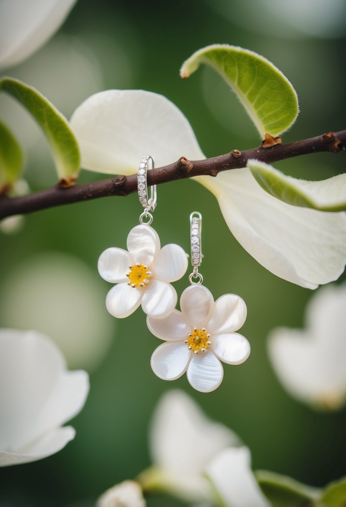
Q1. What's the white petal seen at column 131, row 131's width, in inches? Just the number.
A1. 0.8

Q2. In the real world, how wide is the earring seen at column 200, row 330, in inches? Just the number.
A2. 0.8

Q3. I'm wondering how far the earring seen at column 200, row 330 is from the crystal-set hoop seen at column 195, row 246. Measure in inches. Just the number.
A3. 0.7

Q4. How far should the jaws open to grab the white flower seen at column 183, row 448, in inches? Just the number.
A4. 1.2

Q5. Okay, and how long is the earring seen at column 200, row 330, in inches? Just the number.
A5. 1.5

